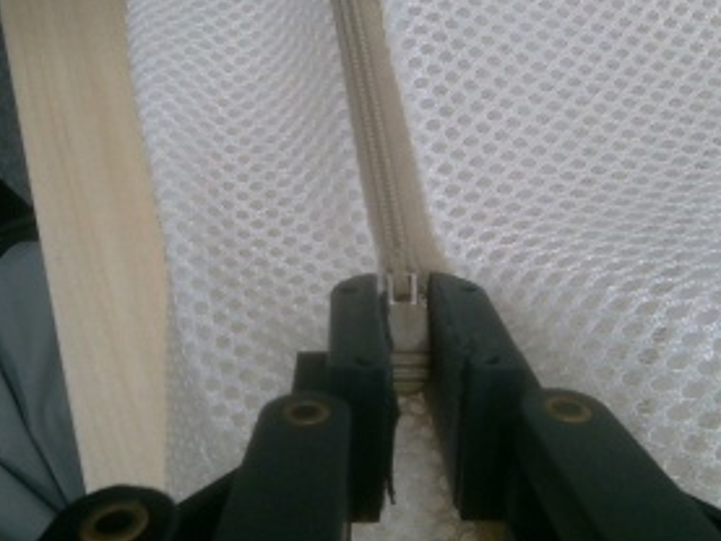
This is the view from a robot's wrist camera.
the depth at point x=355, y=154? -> 129 millimetres
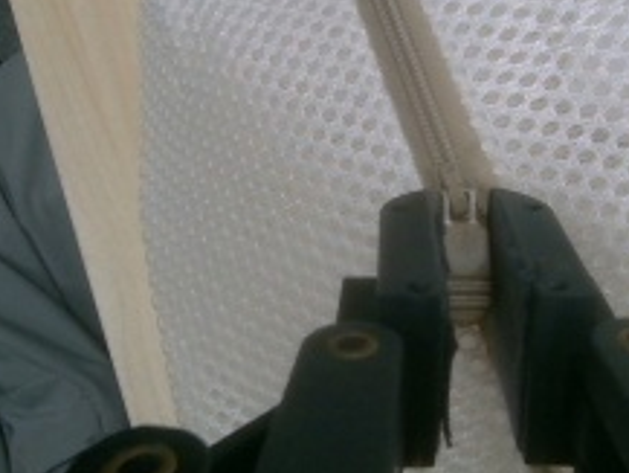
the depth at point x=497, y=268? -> 93 millimetres
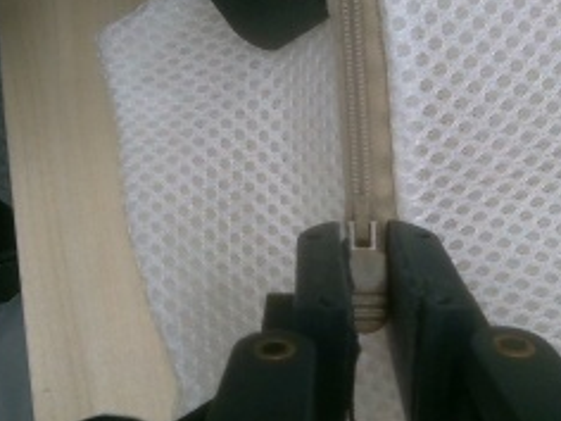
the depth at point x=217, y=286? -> 135 millimetres
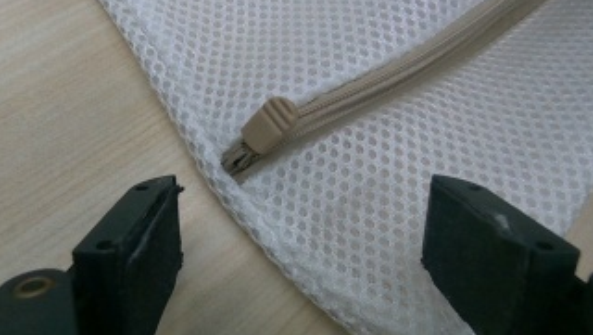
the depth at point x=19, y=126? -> 120 millimetres
